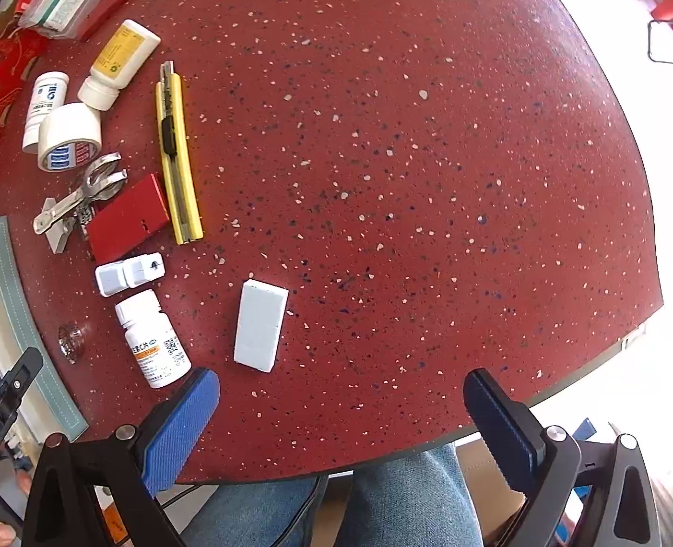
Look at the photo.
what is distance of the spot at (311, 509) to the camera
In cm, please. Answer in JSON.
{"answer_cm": 26.1}
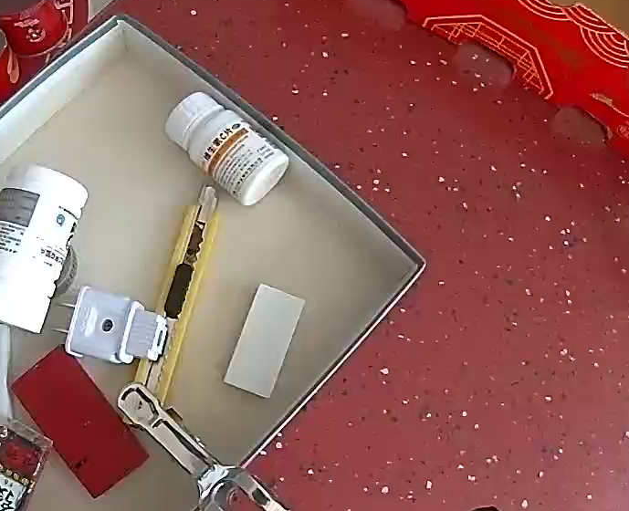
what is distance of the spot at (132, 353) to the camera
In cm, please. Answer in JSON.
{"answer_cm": 23.4}
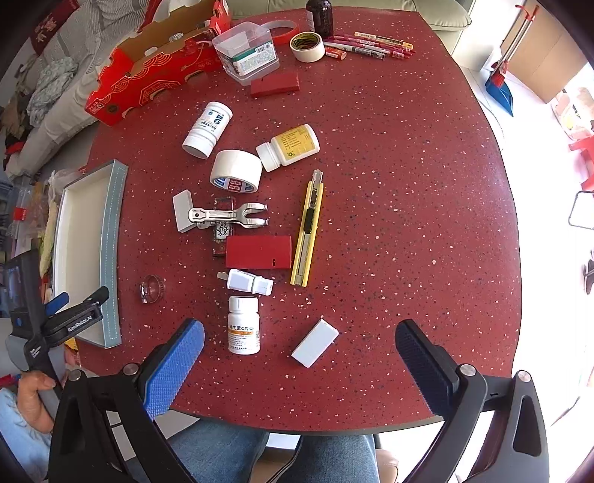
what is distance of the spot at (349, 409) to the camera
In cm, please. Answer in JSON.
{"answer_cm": 20.9}
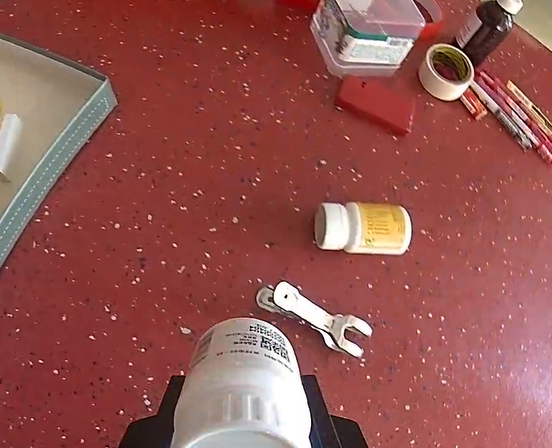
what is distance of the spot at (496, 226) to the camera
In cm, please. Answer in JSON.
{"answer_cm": 32.5}
